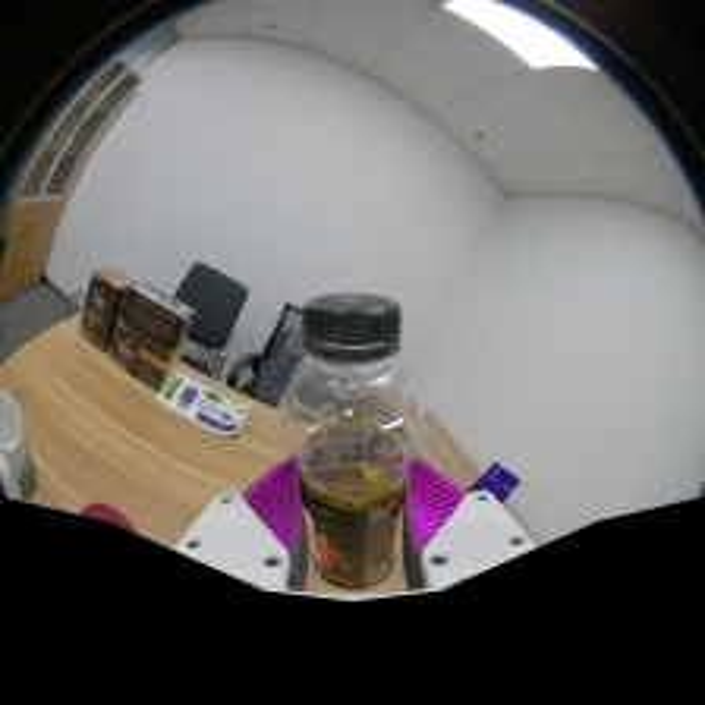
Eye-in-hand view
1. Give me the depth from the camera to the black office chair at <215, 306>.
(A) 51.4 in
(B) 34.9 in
A
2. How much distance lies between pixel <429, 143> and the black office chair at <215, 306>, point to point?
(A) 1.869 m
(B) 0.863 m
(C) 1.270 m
A
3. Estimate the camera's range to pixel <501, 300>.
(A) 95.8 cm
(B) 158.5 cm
B
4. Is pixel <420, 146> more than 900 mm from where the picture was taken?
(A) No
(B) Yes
B
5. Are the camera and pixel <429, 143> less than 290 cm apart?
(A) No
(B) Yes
B
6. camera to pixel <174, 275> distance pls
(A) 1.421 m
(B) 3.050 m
A
